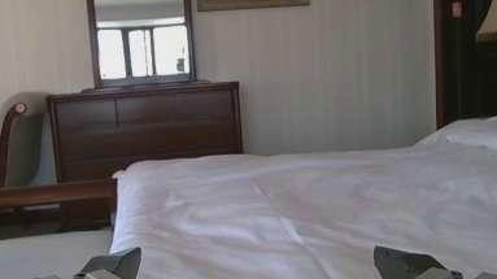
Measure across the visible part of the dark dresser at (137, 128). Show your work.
Real span ≈ 112.7 cm
Edges: (53, 138), (239, 118)
Apparent span = √((239 − 53)² + (138 − 118)²) = 187 px
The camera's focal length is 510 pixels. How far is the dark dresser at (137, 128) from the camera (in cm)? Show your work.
Distance from the camera = focal length × real span ÷ apparent span = 510 × 112.7 ÷ 187 = 307.4 cm
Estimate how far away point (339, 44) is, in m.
3.726
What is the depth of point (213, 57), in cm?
361.6
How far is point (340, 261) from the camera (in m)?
0.677
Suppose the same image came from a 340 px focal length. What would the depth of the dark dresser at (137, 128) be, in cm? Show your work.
Distance from the camera = focal length × real span ÷ apparent span = 340 × 112.7 ÷ 187 = 204.9 cm
